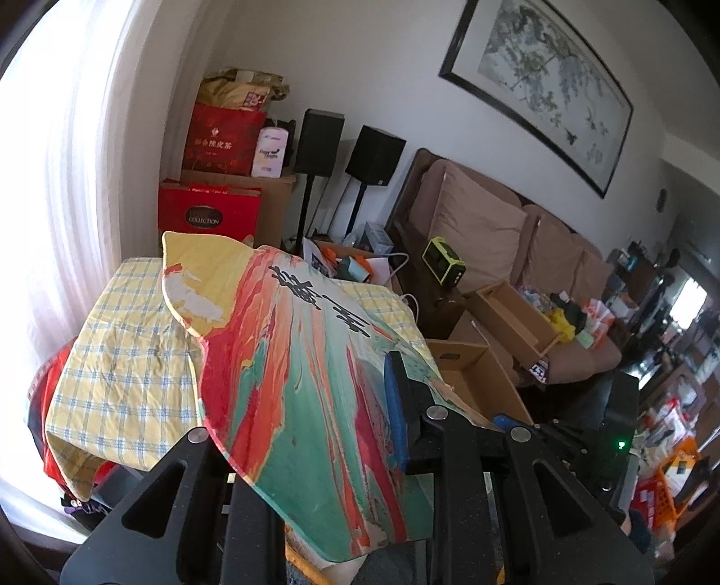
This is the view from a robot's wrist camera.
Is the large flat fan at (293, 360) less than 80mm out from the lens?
No
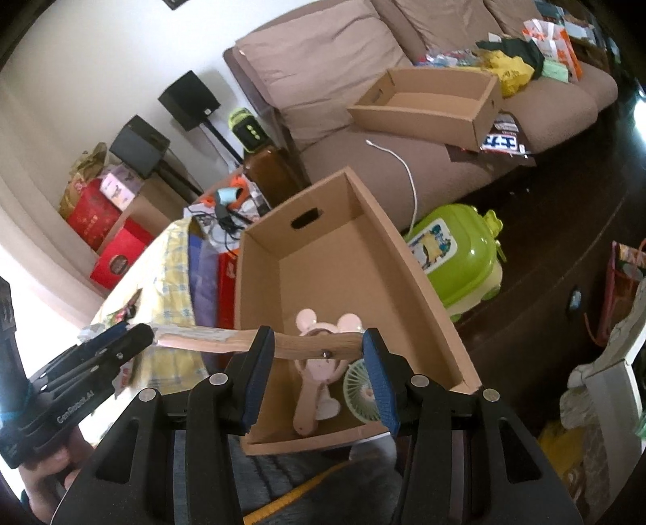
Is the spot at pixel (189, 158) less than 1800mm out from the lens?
Yes
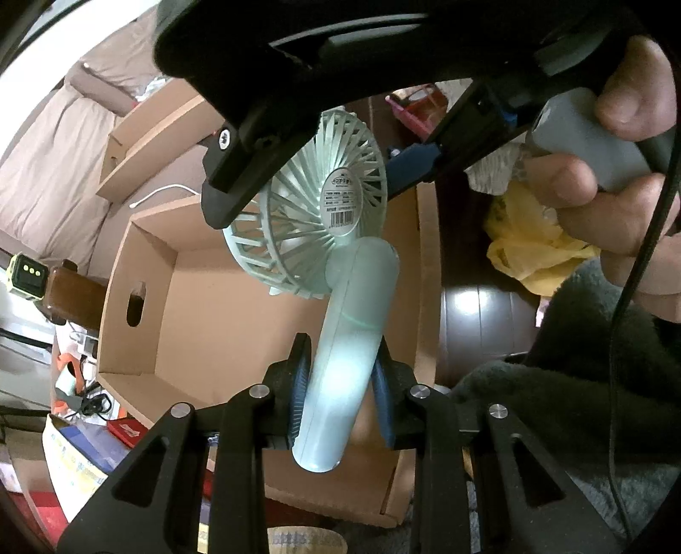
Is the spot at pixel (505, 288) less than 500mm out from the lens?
No
